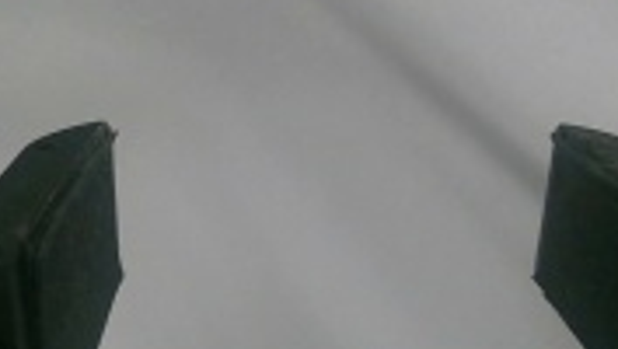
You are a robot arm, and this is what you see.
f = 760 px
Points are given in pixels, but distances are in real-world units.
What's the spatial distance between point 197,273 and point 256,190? ~2.9 cm
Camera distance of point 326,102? ~22.4 cm
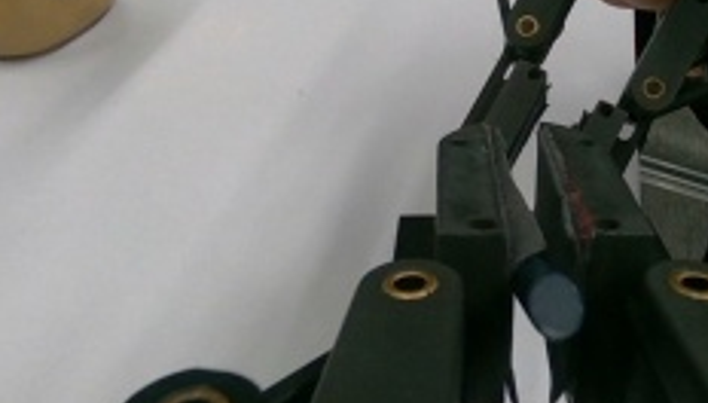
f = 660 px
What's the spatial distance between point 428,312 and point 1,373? ~18.8 cm
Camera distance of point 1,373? ~21.5 cm
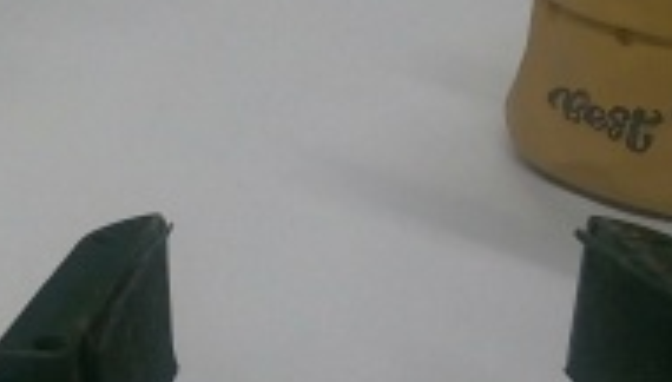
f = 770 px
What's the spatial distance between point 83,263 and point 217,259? ~14.9 cm
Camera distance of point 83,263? ~8.9 cm
